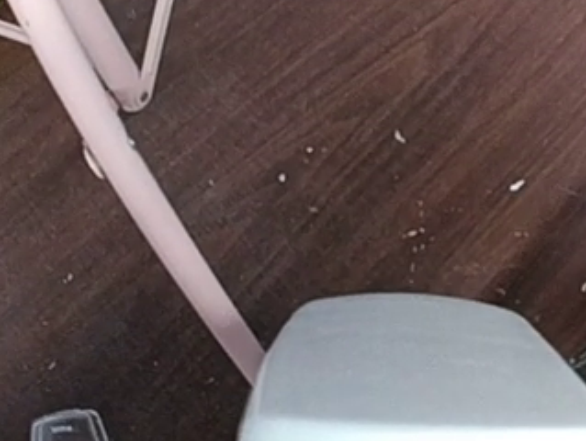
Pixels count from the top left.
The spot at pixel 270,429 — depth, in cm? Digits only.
6.6
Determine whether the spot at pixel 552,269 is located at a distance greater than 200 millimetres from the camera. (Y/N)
Y.
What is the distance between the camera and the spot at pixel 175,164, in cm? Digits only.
34.5
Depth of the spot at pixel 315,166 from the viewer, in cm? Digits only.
33.2
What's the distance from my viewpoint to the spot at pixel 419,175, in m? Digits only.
0.321
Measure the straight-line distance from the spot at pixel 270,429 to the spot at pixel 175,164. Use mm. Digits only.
291
